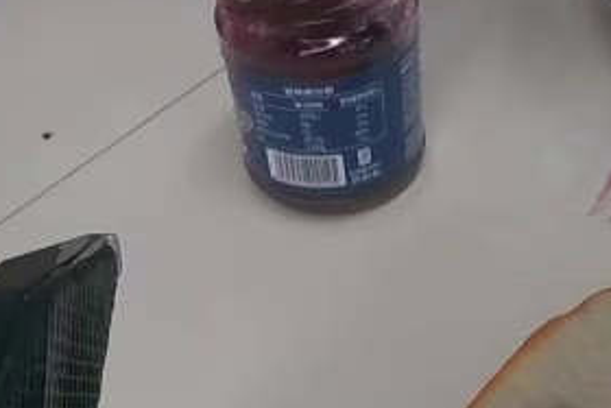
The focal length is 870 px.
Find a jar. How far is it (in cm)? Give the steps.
Position in the image: (317, 51)
Opposite edges: (228, 69), (416, 48)
Size in pixels = √((416 − 228)² + (69 − 48)²) = 189 px
Real size ≈ 5.3 cm
Distance = focal length × real size / size in pixels = 870 × 5.3 / 189 = 24.4 cm
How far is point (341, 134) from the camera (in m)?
0.242
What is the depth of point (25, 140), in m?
0.312
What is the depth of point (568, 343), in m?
0.204
